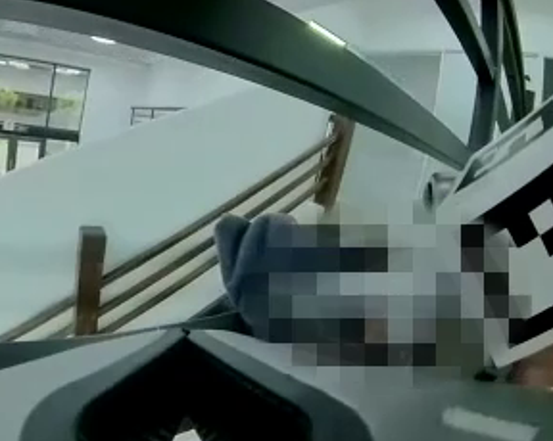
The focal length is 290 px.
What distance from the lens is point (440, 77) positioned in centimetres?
355.7

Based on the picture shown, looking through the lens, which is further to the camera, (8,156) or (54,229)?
(8,156)

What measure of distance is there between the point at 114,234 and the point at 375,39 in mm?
4423

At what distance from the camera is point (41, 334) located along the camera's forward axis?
1.34 m

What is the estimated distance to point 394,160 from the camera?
4.15 meters

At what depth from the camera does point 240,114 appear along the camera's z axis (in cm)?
187.1

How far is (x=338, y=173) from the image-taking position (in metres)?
2.60

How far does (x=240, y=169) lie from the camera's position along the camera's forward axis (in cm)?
199.3

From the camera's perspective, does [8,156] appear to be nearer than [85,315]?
No

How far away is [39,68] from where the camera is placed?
473.9 centimetres

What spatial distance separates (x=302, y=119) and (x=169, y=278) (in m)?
1.57

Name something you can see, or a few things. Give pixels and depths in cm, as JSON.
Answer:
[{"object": "cloth", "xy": [262, 252], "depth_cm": 20.3}]

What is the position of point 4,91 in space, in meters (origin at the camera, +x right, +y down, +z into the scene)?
(-6.071, -3.010, 4.343)

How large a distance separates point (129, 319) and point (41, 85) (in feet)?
22.17

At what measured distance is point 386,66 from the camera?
4092mm

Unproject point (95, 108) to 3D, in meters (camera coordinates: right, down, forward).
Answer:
(-4.432, -2.858, 5.976)

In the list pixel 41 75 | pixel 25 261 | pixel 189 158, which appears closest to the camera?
pixel 25 261

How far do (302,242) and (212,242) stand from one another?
1.85 meters
